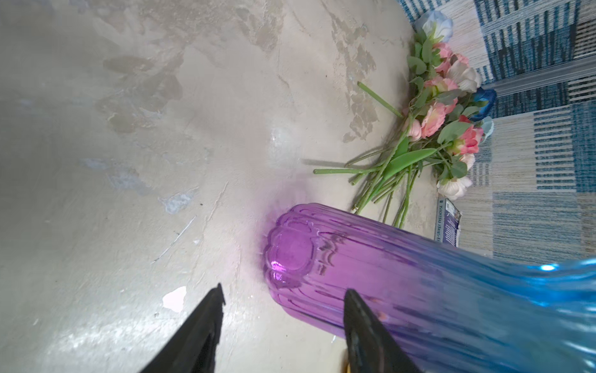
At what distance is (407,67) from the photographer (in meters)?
0.496

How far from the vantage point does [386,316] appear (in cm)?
13.4

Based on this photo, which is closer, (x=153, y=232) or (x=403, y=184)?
(x=153, y=232)

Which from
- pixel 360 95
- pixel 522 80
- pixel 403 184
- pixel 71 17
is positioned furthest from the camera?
pixel 522 80

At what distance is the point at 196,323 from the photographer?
0.068m

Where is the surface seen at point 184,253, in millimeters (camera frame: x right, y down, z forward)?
(-91, 49, 166)

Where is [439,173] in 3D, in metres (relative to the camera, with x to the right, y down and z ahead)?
(0.382, -0.034, 0.606)

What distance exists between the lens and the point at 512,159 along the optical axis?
2.119 ft

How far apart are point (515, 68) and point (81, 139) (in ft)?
3.112

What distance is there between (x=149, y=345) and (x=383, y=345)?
0.167m

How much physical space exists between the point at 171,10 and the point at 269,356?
1.008 feet

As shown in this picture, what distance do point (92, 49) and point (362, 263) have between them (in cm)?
22.3

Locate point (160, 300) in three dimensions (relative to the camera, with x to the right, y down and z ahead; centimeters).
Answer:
(-10.2, 7.9, 15.4)

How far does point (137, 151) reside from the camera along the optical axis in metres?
0.144

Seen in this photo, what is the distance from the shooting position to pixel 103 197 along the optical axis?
131 millimetres

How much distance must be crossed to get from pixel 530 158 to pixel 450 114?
1.007 feet

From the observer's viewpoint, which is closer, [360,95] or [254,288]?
[254,288]

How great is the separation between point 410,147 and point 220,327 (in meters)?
0.462

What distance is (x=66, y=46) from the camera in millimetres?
119

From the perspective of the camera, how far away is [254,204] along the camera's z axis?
0.691 ft

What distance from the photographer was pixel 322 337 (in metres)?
0.280

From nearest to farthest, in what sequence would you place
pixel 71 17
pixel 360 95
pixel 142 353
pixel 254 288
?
pixel 71 17, pixel 142 353, pixel 254 288, pixel 360 95

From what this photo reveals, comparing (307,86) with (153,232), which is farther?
(307,86)
